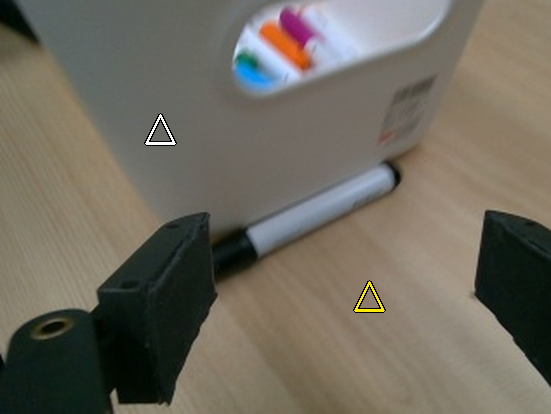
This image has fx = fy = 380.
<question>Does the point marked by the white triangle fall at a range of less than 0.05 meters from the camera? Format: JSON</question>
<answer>{"estimate": false}</answer>
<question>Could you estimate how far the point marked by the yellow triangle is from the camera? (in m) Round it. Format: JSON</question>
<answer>{"estimate_m": 0.17}</answer>
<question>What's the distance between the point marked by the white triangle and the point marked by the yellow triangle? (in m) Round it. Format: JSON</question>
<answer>{"estimate_m": 0.11}</answer>
